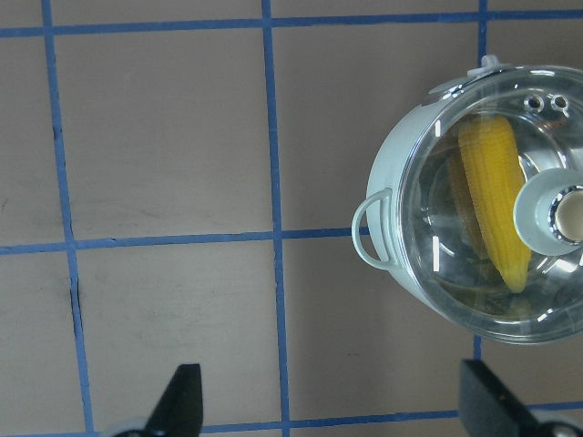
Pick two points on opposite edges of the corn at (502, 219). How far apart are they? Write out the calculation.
Actual span ≈ 18.3 cm
Opposite edges: (481, 116), (518, 292)
Span in pixels = √((518 - 481)² + (292 - 116)²) = 180 px
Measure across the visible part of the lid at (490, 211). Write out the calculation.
Actual span ≈ 24.7 cm
Opposite edges: (490, 66), (490, 337)
Span in pixels = 337 - 66 = 271 px
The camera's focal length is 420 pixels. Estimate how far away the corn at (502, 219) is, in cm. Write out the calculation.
Distance = focal length × actual span / span in pixels = 420 × 18.3 / 180 = 42.7 cm
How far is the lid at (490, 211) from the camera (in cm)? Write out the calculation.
Distance = focal length × actual span / span in pixels = 420 × 24.7 / 271 = 38.3 cm
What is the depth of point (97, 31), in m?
0.461
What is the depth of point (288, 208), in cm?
49.1
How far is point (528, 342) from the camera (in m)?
0.382
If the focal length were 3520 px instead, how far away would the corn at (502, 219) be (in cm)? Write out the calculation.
Distance = focal length × actual span / span in pixels = 3520 × 18.3 / 180 = 357.9 cm
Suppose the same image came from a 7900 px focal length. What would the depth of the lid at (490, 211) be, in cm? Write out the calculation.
Distance = focal length × actual span / span in pixels = 7900 × 24.7 / 271 = 720.0 cm
